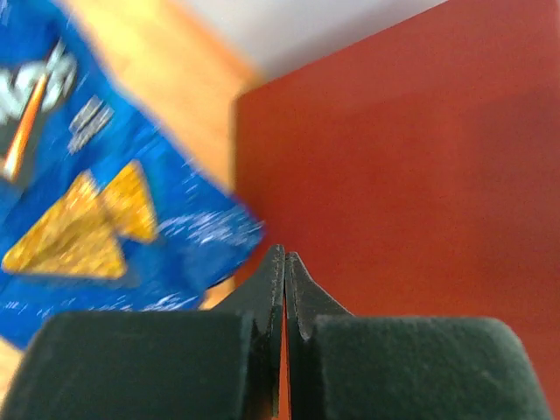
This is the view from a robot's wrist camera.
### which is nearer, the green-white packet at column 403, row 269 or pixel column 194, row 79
I can't see the green-white packet here.

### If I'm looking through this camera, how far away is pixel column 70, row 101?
9.2 in.

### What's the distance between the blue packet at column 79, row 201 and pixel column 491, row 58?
10.2 in.

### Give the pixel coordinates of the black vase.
The camera can't see the black vase from here.

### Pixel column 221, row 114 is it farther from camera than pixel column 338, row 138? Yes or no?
Yes.

